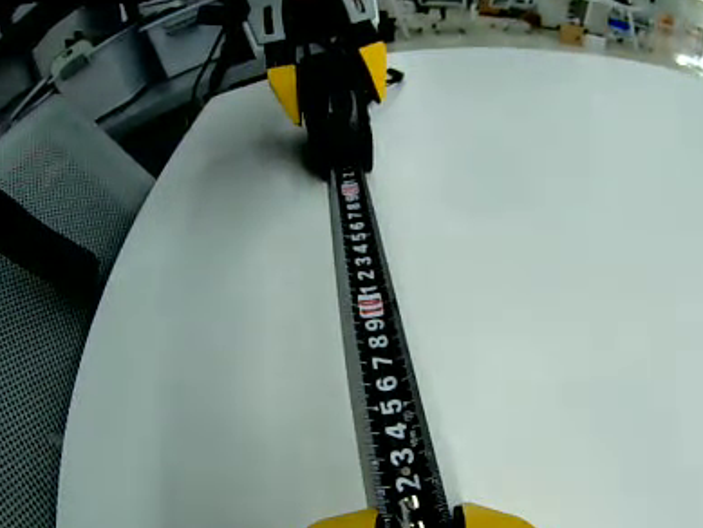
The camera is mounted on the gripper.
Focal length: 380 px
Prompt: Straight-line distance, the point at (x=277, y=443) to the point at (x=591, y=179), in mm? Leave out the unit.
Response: 253

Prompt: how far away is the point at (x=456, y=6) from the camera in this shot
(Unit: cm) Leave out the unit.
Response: 359.6

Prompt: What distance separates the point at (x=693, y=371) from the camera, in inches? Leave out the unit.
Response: 4.7

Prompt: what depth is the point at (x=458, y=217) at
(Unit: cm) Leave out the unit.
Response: 21.5

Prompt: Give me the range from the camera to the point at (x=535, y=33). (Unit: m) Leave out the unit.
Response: 3.278

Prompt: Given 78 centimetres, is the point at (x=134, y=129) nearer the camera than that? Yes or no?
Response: No

